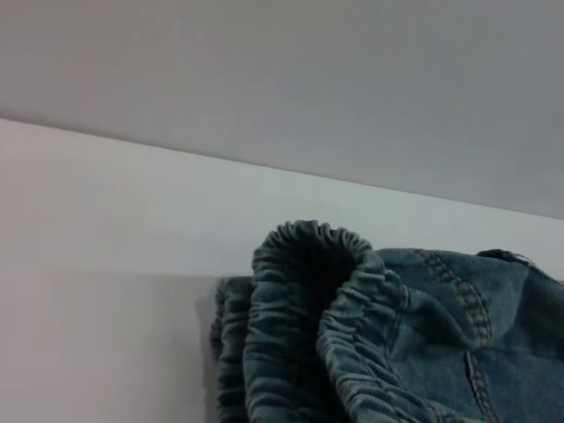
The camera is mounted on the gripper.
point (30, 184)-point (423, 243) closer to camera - point (30, 184)
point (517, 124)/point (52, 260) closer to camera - point (52, 260)
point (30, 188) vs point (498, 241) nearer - point (30, 188)
